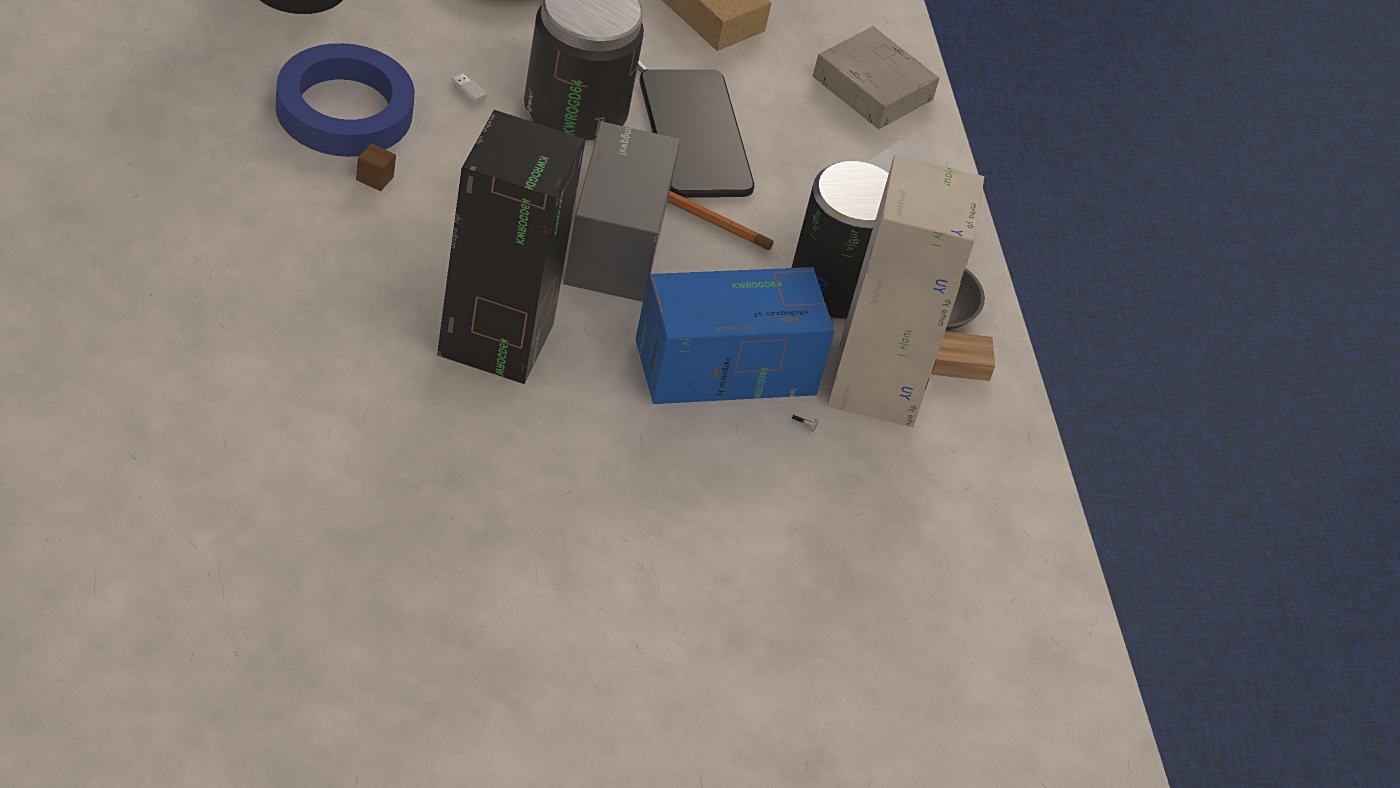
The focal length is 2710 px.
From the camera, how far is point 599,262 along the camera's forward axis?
2.110 meters

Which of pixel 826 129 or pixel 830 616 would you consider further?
pixel 826 129

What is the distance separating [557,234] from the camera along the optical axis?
1.974m

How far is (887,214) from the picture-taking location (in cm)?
194.6

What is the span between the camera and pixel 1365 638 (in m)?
3.159

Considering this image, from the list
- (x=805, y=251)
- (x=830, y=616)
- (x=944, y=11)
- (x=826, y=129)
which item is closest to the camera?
(x=830, y=616)

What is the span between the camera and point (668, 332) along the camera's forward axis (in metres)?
2.013

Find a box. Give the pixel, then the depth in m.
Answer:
(621,211), 2.089 m

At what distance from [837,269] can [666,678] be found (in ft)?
1.291

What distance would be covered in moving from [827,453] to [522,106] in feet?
1.419

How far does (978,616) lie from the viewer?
1972 millimetres

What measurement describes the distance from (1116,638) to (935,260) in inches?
12.08

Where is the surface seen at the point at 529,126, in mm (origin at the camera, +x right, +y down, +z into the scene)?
(-123, -194, 1959)

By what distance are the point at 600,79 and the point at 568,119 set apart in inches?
1.98

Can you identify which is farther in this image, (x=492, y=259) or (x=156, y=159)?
(x=156, y=159)

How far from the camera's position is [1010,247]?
3.518m

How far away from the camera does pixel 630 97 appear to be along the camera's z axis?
224.8 centimetres

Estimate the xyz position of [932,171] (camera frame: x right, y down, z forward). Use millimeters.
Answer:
(171, -163, 1985)
